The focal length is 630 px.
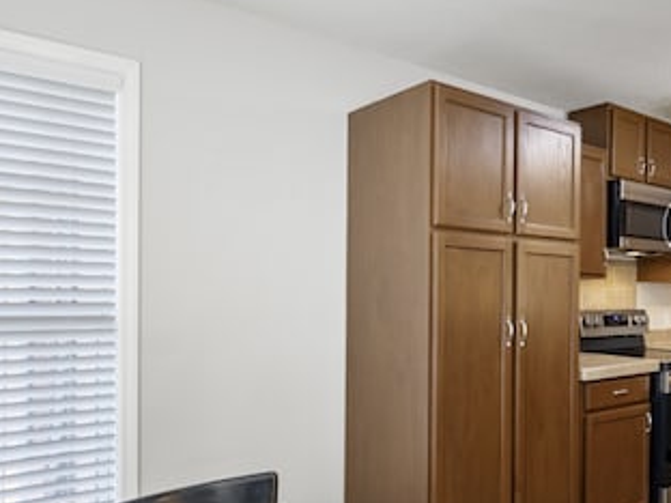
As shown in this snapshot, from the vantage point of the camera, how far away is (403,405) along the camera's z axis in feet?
8.94

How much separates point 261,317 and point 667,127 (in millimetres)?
3062

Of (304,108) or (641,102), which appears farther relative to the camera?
(641,102)

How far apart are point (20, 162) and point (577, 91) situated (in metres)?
2.83

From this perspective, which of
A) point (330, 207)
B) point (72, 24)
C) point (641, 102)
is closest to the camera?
point (72, 24)

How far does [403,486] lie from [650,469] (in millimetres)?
1670

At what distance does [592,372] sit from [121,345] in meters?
2.20

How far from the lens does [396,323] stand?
278cm

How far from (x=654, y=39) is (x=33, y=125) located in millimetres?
2622

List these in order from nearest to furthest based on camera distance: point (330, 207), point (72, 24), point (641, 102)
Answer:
1. point (72, 24)
2. point (330, 207)
3. point (641, 102)

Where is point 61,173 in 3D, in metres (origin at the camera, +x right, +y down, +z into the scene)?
(-0.97, -0.28, 2.60)

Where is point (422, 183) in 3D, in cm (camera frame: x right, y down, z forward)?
(38, -28, 268)

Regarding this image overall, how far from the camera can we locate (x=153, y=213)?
2710 millimetres

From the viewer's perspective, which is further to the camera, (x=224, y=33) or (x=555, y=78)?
(x=555, y=78)

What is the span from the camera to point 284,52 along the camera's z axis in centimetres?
304

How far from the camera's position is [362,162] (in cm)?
307

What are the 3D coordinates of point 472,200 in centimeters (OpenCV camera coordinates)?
(61, -22, 274)

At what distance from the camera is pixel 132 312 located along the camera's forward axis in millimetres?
2635

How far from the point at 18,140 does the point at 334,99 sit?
4.28 feet

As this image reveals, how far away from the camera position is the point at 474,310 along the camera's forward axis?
2726 mm

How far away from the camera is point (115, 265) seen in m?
2.65

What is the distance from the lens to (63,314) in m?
2.57

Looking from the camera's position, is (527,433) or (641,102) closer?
(527,433)
